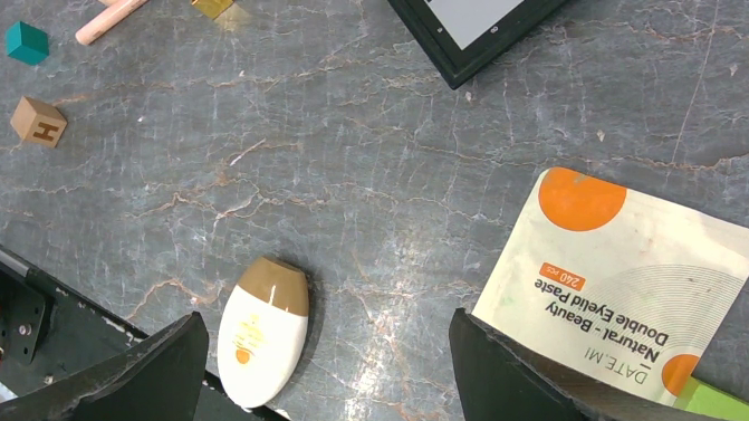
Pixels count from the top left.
distance the wooden cube at [37, 122] to the teal cube at [27, 39] ... 9.2cm
true length of the cream oval tube ... 10.0cm
